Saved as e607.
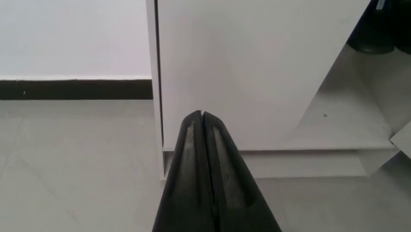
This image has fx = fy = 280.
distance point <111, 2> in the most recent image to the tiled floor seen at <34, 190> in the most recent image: 0.38 m.
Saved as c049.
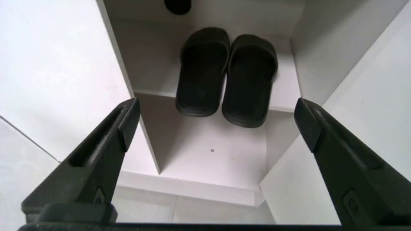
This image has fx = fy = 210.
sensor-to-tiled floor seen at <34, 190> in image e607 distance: 0.50 m.
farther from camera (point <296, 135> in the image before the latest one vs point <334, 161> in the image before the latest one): Point <334, 161> in the image before the latest one.
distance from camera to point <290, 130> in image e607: 0.45 m.
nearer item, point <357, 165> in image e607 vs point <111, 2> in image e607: Point <111, 2> in image e607.
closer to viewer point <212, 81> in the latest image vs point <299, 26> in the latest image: Point <212, 81> in the latest image.
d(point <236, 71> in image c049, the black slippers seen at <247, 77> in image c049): 0.02 m.
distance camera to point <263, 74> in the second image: 0.34 m.
